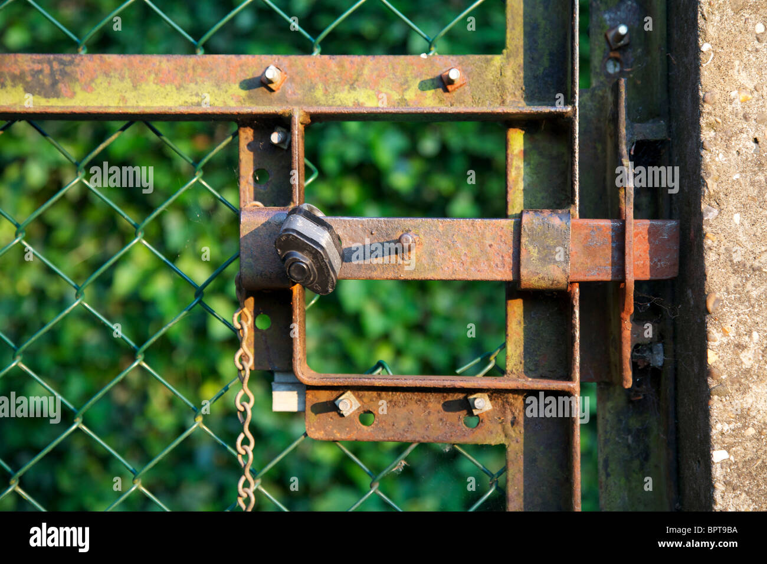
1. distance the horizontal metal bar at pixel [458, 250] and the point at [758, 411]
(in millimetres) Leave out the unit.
195
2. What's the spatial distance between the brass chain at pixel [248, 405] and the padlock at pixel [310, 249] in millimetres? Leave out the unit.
117
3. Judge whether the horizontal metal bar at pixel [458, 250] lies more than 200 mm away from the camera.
yes
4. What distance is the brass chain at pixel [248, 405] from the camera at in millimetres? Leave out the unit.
505
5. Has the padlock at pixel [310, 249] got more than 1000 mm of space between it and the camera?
no
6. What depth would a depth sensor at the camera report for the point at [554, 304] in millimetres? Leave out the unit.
502
